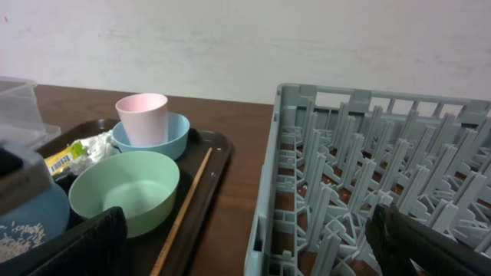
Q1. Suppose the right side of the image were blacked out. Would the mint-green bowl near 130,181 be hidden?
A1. No.

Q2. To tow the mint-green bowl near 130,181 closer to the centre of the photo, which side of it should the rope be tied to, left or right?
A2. Right.

